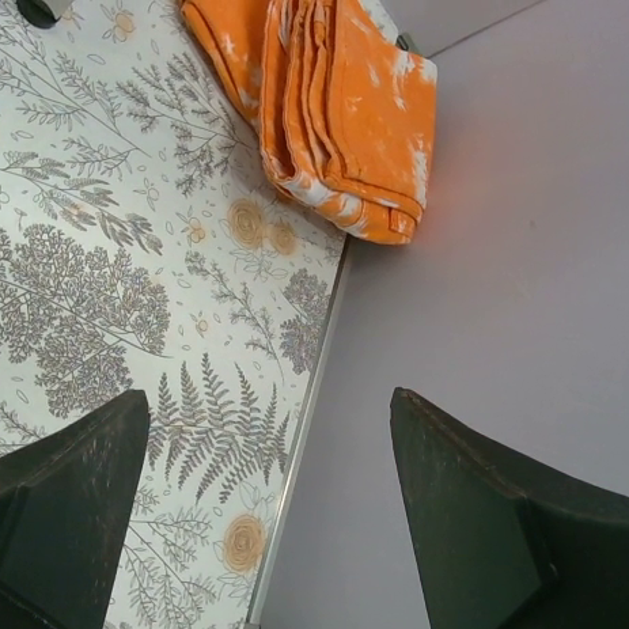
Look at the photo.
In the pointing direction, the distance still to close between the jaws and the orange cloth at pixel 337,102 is 31.1cm.
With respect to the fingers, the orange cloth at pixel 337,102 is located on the right.
